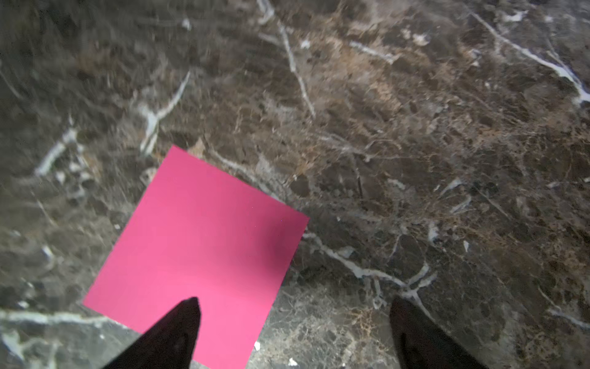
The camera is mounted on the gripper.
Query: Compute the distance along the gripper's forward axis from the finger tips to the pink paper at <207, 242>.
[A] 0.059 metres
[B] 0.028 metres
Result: A
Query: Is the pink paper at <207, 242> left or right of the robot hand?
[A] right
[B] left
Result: B
